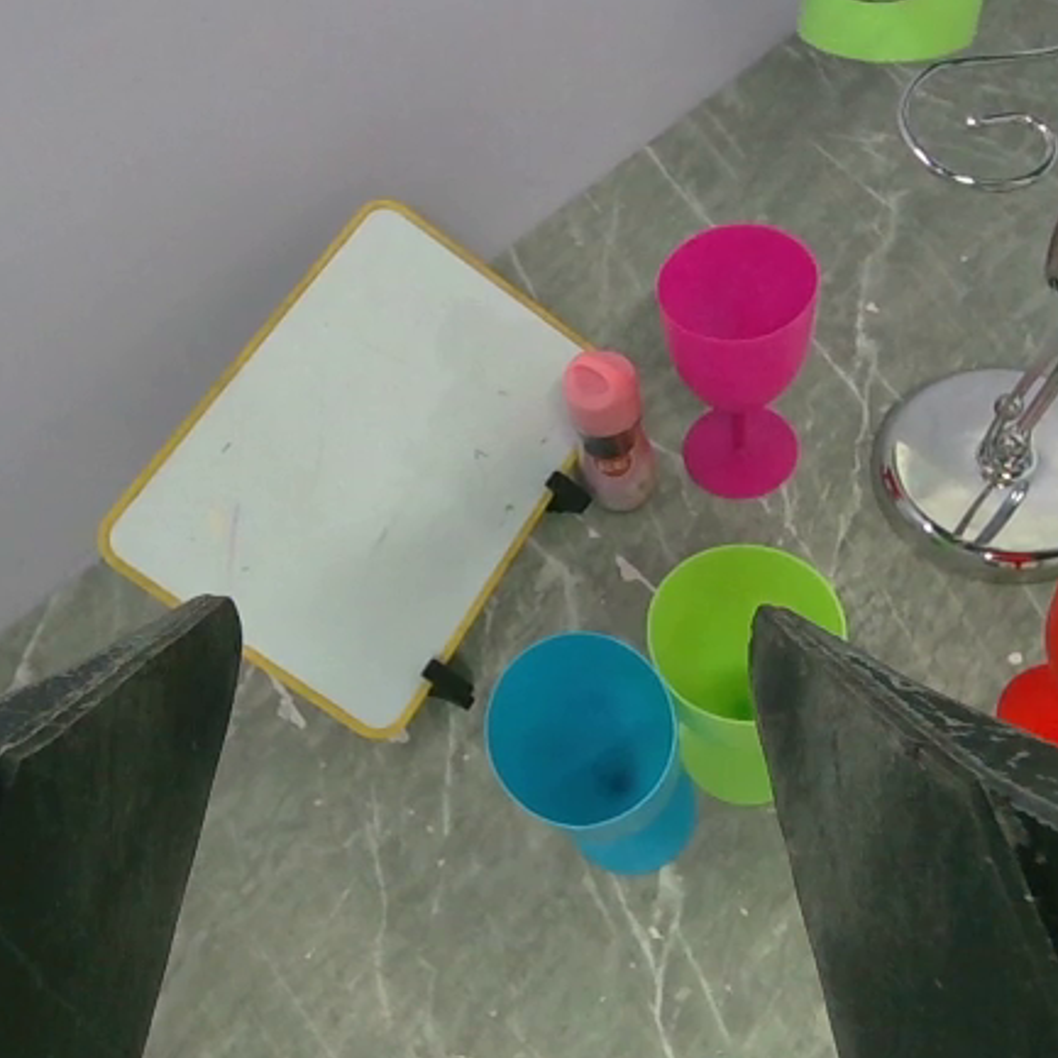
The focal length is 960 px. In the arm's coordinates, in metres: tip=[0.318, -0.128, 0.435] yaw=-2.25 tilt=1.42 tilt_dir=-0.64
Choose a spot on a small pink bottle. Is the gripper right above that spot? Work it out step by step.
Small pink bottle: at (597, 382)
Spot straight below the gripper: (696, 946)
Gap right in the image ≈ -0.021 m
Gap up in the image ≈ 0.274 m
Image right, in the arm's axes = (cos(yaw), sin(yaw)) = (cos(-2.25), sin(-2.25)) = (-0.628, -0.778)
Image up, in the arm's axes = (-sin(yaw), cos(yaw)) = (0.778, -0.628)
Move = gap right × image right + gap up × image up = -0.021 × (-0.628, -0.778) + 0.274 × (0.778, -0.628) = (0.226, -0.156) m
New position = tip + move = (0.318, -0.128) + (0.226, -0.156) = (0.544, -0.284) m
Length of the move = √(0.226² + (-0.156)²) = 0.275 m
Lined up (within 0.02 m)? 0.275 ≥ 0.02, so no
